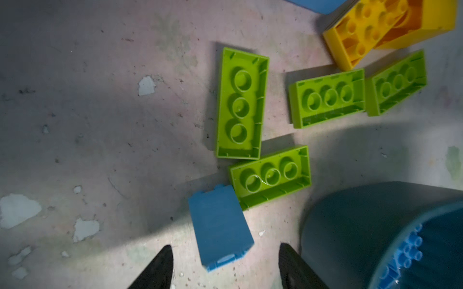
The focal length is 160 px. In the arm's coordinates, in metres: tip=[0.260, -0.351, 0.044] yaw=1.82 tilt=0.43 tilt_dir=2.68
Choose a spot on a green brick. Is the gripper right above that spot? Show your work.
Green brick: pixel (270, 175)
Where the gripper would land: (224, 250)
Error right in the picture ≈ 0.045 m
Error up in the picture ≈ 0.032 m
Picture right, in the arm's axes = (cos(yaw), sin(yaw)) = (cos(1.82), sin(1.82)) = (-0.247, 0.969)
Picture up, in the arm's axes = (-sin(yaw), cos(yaw)) = (-0.969, -0.247)
Move = error right * picture right + error up * picture up = 0.045 * (-0.247, 0.969) + 0.032 * (-0.969, -0.247) = (-0.042, 0.036) m
Goal = tip + move = (0.260, -0.351) + (-0.042, 0.036) = (0.218, -0.315) m
Length of the move = sqrt((-0.042)^2 + 0.036^2) = 0.055 m
Lined up (within 0.02 m)? 0.055 >= 0.02, so no
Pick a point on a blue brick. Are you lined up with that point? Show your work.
Blue brick: pixel (220, 225)
Where the gripper would land: (224, 250)
Error right in the picture ≈ 0.000 m
Error up in the picture ≈ 0.010 m
Picture right, in the arm's axes = (cos(yaw), sin(yaw)) = (cos(1.82), sin(1.82)) = (-0.247, 0.969)
Picture up, in the arm's axes = (-sin(yaw), cos(yaw)) = (-0.969, -0.247)
Move = error right * picture right + error up * picture up = 0.000 * (-0.247, 0.969) + 0.010 * (-0.969, -0.247) = (-0.010, -0.002) m
Goal = tip + move = (0.260, -0.351) + (-0.010, -0.002) = (0.250, -0.353) m
Length of the move = sqrt((-0.010)^2 + (-0.002)^2) = 0.010 m
Lined up (within 0.02 m)? 0.010 < 0.02, so yes
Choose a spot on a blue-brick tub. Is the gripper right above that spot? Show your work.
Blue-brick tub: pixel (351, 225)
Where the gripper would land: (224, 250)
Error right in the picture ≈ 0.089 m
Error up in the picture ≈ 0.004 m
Picture right, in the arm's axes = (cos(yaw), sin(yaw)) = (cos(1.82), sin(1.82)) = (-0.247, 0.969)
Picture up, in the arm's axes = (-sin(yaw), cos(yaw)) = (-0.969, -0.247)
Move = error right * picture right + error up * picture up = 0.089 * (-0.247, 0.969) + 0.004 * (-0.969, -0.247) = (-0.026, 0.085) m
Goal = tip + move = (0.260, -0.351) + (-0.026, 0.085) = (0.234, -0.266) m
Length of the move = sqrt((-0.026)^2 + 0.085^2) = 0.089 m
Lined up (within 0.02 m)? 0.089 >= 0.02, so no
